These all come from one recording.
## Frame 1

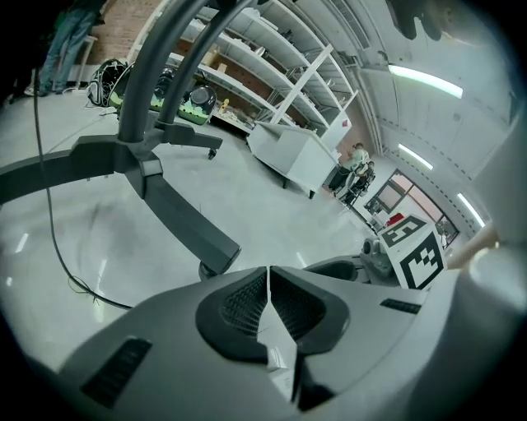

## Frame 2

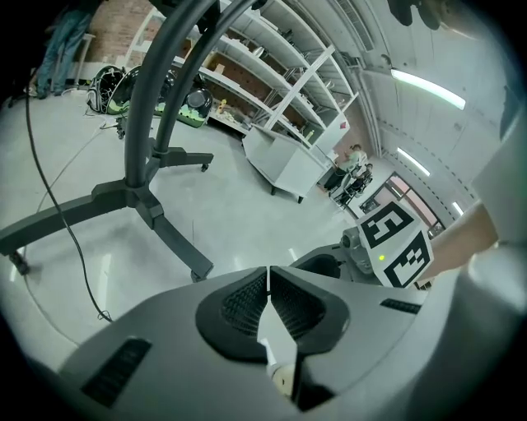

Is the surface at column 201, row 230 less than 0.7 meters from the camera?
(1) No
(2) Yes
2
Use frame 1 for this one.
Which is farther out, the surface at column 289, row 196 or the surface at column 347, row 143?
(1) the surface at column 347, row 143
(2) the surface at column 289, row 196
1
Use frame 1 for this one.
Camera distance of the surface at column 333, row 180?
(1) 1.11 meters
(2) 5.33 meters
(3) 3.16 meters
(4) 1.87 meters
3
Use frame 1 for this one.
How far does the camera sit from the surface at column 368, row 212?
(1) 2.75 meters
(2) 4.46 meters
2
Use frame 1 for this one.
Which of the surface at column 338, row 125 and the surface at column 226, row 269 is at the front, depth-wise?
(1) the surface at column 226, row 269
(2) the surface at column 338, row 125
1
